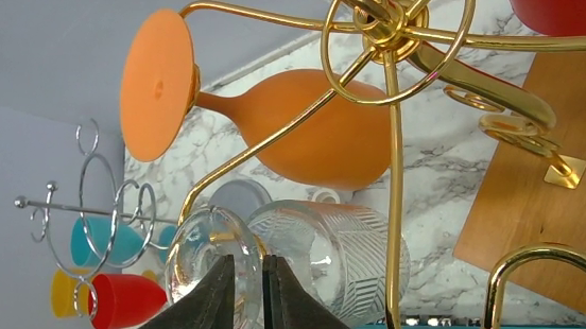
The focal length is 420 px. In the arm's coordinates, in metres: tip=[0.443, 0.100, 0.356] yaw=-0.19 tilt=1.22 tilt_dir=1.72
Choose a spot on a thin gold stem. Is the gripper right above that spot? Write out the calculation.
Thin gold stem: pixel (369, 53)
Where the gripper would land: (254, 265)
Error right in the picture ≈ 0.043 m
Error up in the picture ≈ 0.072 m
Picture right, in the arm's axes = (cos(yaw), sin(yaw)) = (cos(-0.19), sin(-0.19)) = (0.982, -0.189)
Picture up, in the arm's axes = (-sin(yaw), cos(yaw)) = (0.189, 0.982)
Move = error right × picture right + error up × picture up = 0.043 × (0.982, -0.189) + 0.072 × (0.189, 0.982) = (0.056, 0.063) m
Target = tip + move = (0.443, 0.100) + (0.056, 0.063) = (0.499, 0.163) m
Length of the move = √(0.056² + 0.063²) = 0.084 m
Lined up (within 0.02 m)? 0.084 ≥ 0.02, so no
